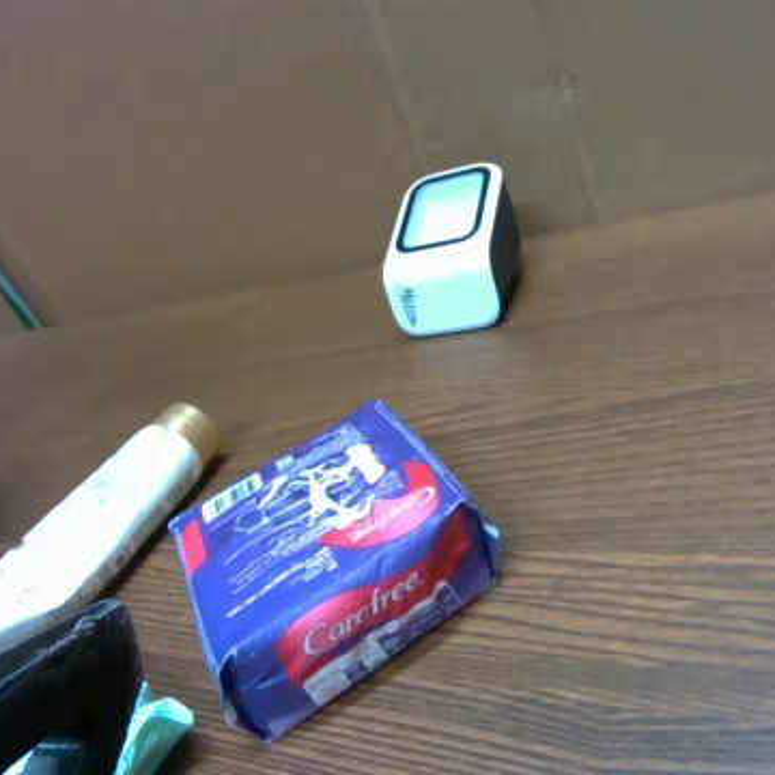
> How far is the white plastic tube from where the fingertips are (cm)? No need to be exact.
37
> How far off is the purple packet from the hand's fingertips (cm)? No need to be exact.
21
